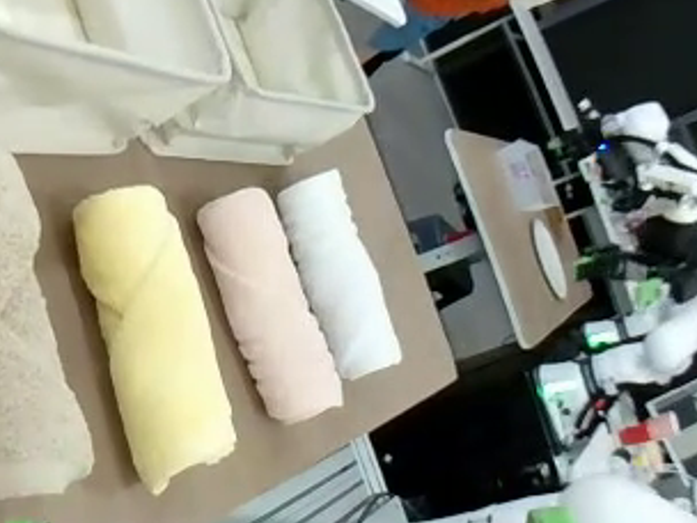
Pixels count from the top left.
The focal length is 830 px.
Determine the length of the yellow towel at (138, 278). I need it in cm. A rough figure will do. Write numbers in words.

twenty centimetres

Please check if the yellow towel at (138, 278)'s width goes beyond 3.6 centimetres. (Y/N)

Y

Estimate how far the tan towel at (1, 416) lies from the white towel at (338, 274) in the physical scene. I need it in cm. A rough figure will do. Write numbers in words.

fifty centimetres

Tell me the distance from the viewpoint to the white towel at (338, 274). I need it in cm. A rough figure will do. Write numbers in words.

eighty-seven centimetres

